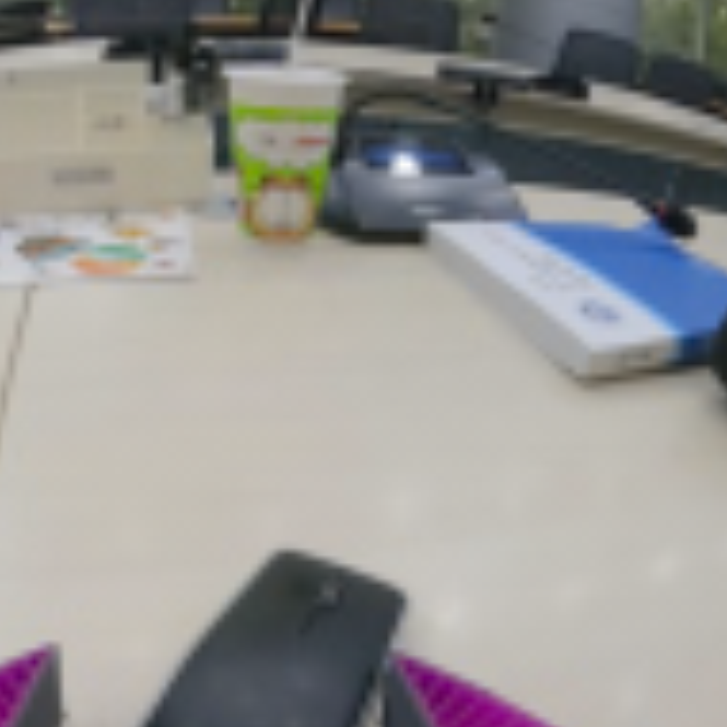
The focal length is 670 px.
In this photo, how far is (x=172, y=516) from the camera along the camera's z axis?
259 mm

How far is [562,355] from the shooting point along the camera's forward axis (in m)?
0.409

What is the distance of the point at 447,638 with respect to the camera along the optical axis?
0.229 metres

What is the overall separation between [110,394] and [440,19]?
3.142 meters

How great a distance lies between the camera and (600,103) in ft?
6.426

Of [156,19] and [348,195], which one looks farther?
[156,19]

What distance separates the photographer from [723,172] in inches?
83.50

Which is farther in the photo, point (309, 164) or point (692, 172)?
point (692, 172)

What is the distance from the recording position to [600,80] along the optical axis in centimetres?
331.6

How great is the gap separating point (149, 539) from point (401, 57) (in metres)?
2.059

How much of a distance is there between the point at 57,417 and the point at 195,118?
373 millimetres

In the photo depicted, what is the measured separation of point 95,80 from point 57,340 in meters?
0.359

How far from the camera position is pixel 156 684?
0.193 metres

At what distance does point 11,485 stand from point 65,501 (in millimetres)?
27

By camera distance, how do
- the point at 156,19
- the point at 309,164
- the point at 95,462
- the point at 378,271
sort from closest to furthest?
the point at 95,462 < the point at 309,164 < the point at 378,271 < the point at 156,19

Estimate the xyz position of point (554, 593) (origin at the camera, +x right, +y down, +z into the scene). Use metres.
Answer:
(0.082, 0.091, 0.256)

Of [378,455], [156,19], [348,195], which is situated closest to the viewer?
[378,455]

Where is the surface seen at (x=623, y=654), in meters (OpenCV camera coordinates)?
(0.108, 0.109, 0.232)

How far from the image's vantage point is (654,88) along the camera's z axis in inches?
147.28

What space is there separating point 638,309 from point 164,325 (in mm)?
321

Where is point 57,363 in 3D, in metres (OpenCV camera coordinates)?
(-0.167, -0.002, 0.342)

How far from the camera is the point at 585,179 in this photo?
1.931 metres

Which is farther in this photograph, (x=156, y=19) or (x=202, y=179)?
(x=156, y=19)
